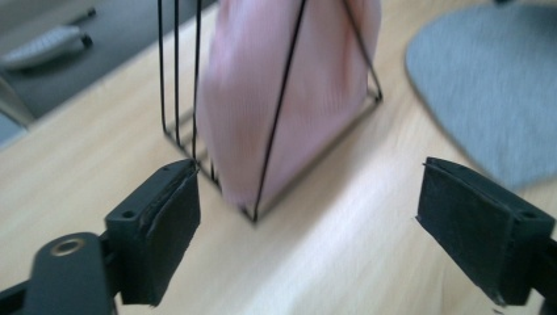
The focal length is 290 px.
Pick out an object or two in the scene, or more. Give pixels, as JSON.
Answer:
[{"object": "pink cloth", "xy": [276, 85]}]

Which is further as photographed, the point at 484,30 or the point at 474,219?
the point at 484,30

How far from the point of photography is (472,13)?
14.30 inches

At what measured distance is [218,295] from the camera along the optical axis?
0.225 m

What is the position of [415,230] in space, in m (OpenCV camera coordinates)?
(0.111, 0.059, 0.231)

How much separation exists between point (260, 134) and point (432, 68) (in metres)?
0.240

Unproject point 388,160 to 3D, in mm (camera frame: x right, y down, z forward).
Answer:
(103, 3, 268)

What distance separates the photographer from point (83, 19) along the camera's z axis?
1.712 metres

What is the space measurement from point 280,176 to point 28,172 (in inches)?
11.72

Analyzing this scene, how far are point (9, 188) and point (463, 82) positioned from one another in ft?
1.676

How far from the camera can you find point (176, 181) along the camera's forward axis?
0.083 meters

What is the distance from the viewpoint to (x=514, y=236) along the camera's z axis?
6.2 cm

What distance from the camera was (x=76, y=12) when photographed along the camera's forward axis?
1.088 metres

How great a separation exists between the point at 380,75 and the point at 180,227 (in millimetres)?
310

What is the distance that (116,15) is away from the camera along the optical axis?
1.690 m

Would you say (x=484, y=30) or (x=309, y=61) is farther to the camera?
(x=484, y=30)

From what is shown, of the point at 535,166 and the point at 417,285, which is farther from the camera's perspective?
the point at 535,166

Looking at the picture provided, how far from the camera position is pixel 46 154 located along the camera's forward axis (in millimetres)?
337
